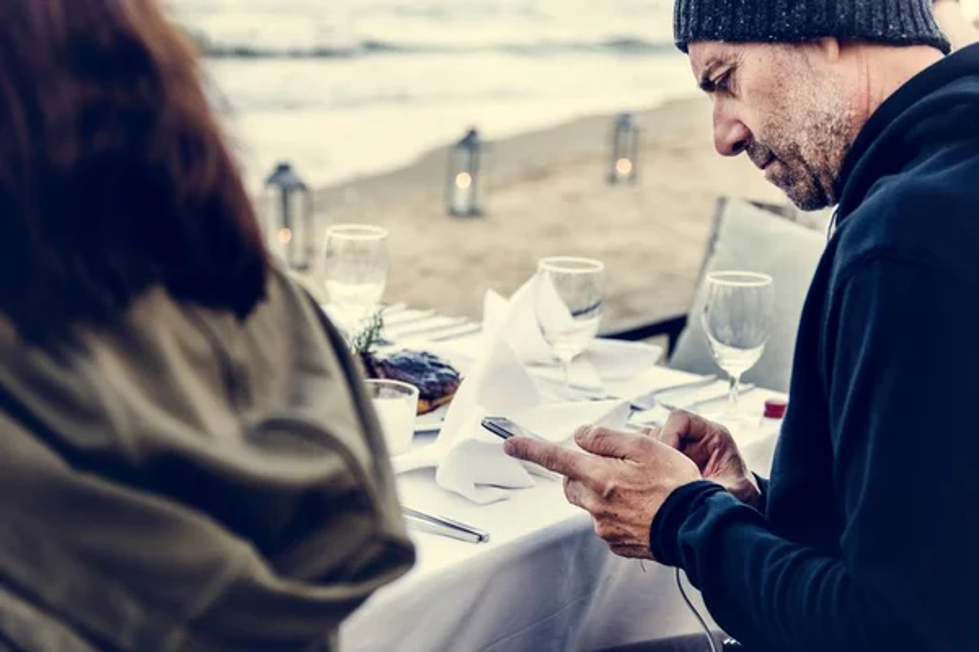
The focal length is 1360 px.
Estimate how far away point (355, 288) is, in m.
2.232
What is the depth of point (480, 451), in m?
1.846
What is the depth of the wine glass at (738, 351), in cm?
209.0
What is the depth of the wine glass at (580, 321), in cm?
217.4
